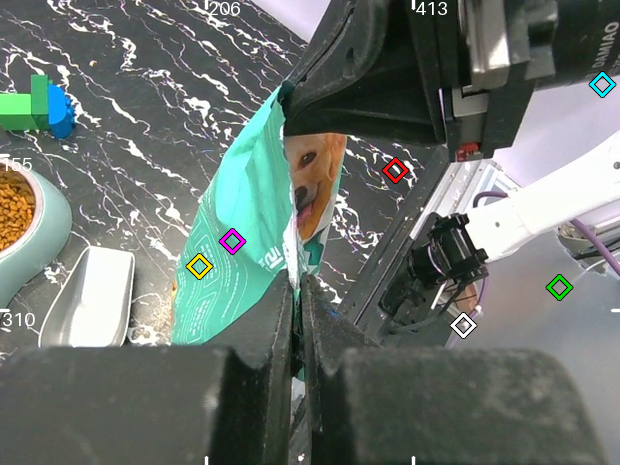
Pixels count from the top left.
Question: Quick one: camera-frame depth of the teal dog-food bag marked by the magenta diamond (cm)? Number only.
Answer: 19.5

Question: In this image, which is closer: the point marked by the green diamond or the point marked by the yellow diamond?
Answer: point marked by the yellow diamond

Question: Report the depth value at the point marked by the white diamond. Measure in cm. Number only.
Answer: 57.1

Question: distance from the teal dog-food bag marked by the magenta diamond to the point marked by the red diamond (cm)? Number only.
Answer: 50.8

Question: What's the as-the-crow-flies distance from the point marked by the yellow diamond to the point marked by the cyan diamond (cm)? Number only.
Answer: 62.0

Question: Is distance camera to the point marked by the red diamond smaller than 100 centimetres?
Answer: Yes

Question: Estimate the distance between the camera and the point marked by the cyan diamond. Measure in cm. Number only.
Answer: 53.7

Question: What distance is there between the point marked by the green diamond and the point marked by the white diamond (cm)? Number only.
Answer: 23.0

